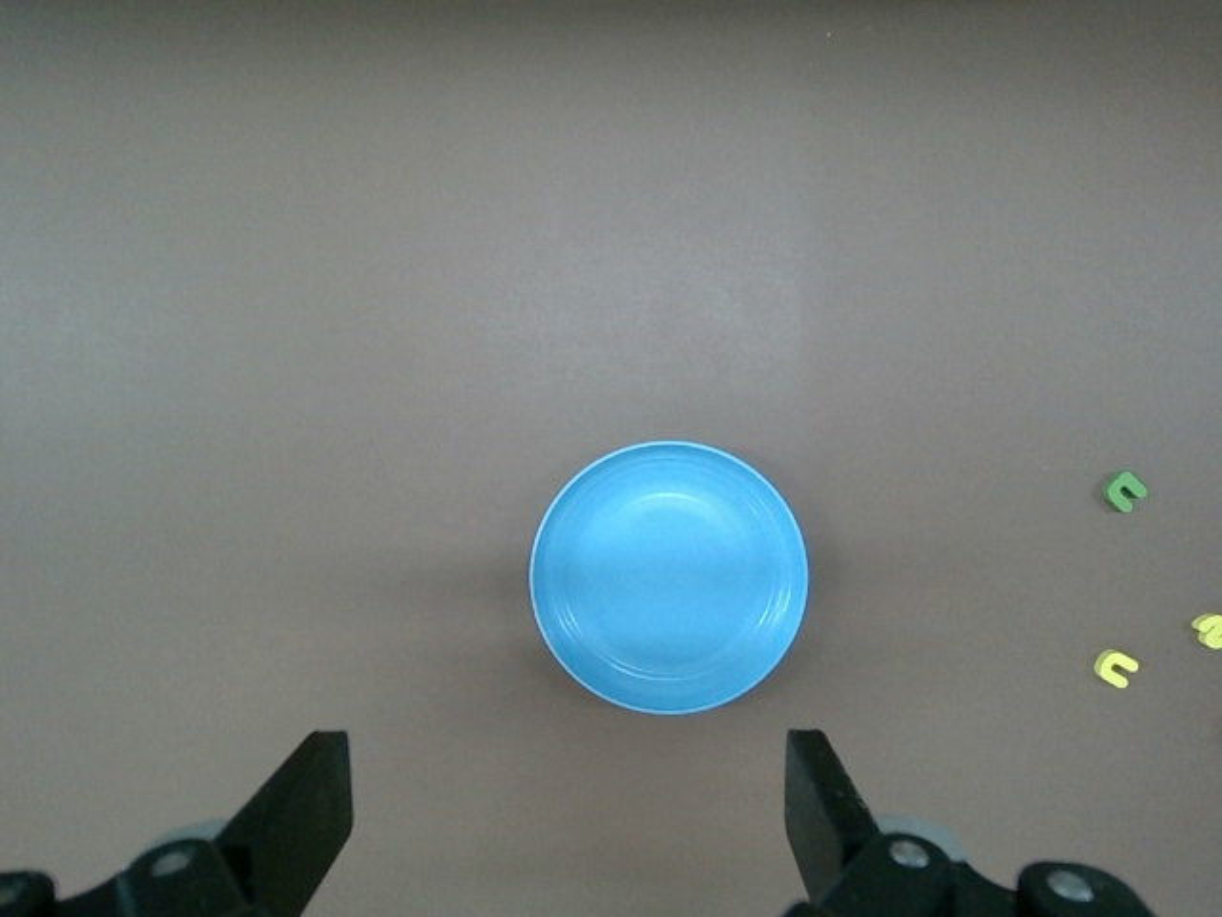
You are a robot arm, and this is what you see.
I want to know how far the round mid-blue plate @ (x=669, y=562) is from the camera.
The round mid-blue plate @ (x=669, y=562) sits about 54.0 cm away.
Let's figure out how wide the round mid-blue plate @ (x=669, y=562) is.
roughly 19.4 cm
